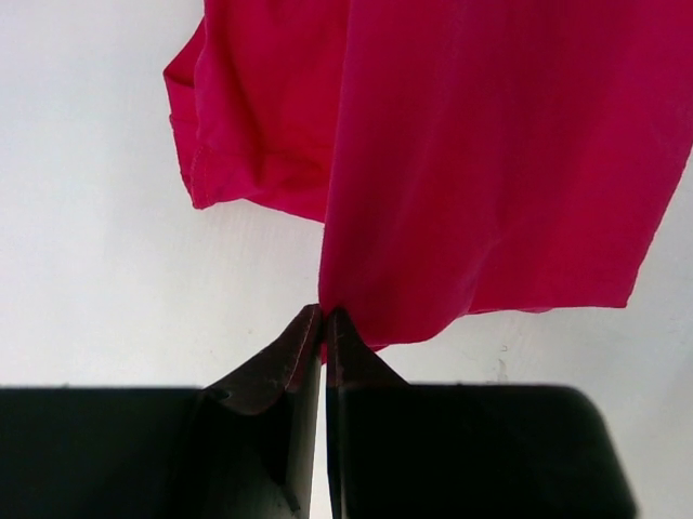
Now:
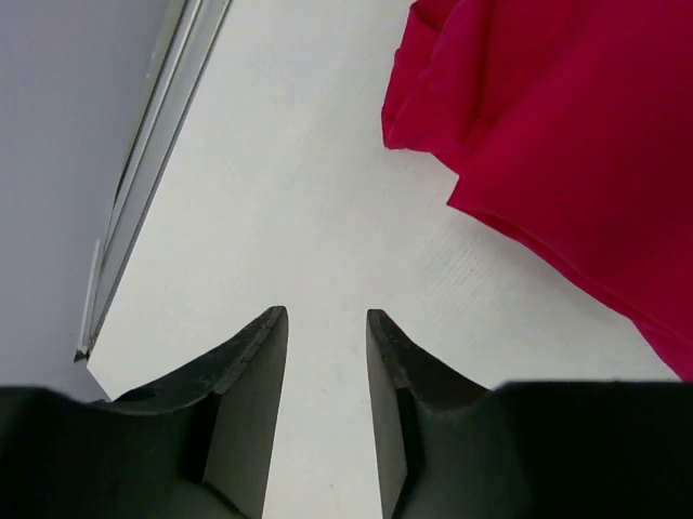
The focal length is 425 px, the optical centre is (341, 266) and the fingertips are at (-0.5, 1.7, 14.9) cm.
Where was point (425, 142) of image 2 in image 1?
[229, 191]
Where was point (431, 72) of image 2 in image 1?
[203, 128]
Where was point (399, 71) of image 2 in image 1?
[179, 135]
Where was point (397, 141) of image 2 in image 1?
[203, 198]
